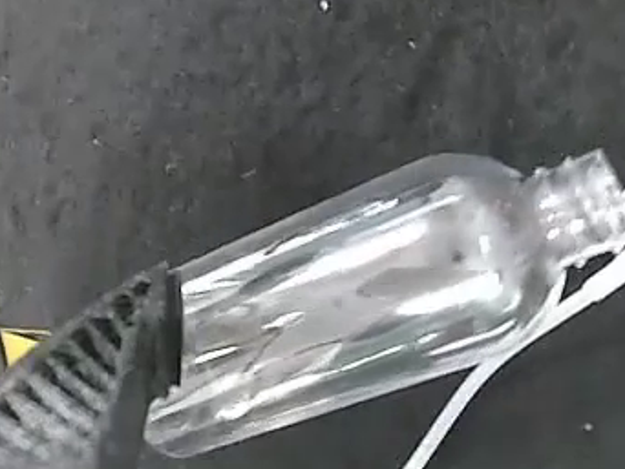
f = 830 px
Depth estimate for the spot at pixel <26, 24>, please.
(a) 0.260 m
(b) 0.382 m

(a)

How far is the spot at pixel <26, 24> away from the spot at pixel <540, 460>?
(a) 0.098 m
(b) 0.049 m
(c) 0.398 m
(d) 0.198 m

(d)

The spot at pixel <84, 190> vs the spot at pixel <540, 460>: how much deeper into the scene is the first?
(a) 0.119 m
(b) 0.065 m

(b)

